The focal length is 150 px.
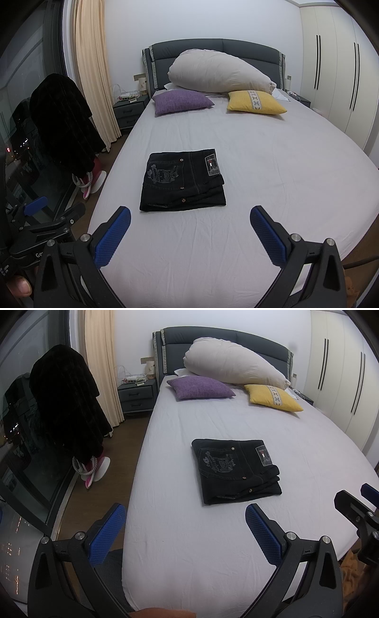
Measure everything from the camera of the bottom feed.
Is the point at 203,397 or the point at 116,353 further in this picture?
the point at 116,353

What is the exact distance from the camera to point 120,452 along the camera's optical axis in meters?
1.380

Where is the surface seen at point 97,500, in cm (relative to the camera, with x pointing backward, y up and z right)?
(-97.1, -27.5, -71.0)

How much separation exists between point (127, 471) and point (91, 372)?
1079 mm

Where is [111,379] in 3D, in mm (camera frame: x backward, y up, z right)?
(-1371, 1022, -921)

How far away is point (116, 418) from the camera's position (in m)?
1.635

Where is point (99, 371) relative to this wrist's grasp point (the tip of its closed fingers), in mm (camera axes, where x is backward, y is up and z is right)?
(-992, 1030, -950)

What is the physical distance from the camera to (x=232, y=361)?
3.241ft

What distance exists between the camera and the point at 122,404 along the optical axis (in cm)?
159.8

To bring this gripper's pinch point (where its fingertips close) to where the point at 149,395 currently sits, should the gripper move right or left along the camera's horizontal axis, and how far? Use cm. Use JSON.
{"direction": "left", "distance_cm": 46.6}

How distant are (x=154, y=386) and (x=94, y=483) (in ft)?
4.173

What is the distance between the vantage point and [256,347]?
1.363 metres

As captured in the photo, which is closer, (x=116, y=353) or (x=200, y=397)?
(x=200, y=397)

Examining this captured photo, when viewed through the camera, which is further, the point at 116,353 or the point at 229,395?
the point at 116,353

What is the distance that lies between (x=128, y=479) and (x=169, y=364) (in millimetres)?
1507

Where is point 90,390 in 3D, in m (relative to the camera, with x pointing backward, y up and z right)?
(-0.774, 0.527, -0.692)

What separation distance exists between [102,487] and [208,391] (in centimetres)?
107.3

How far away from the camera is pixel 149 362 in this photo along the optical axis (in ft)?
5.180

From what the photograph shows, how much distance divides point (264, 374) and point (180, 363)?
1.120 metres

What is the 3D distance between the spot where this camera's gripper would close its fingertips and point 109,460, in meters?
1.392

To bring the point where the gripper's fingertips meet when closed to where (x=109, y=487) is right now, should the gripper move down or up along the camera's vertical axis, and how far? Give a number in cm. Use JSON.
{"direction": "down", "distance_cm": 15.2}

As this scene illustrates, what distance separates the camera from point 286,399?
760mm

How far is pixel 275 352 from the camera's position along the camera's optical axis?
1390 mm

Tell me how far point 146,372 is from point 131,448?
3.775ft

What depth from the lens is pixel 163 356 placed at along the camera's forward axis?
58.62 inches
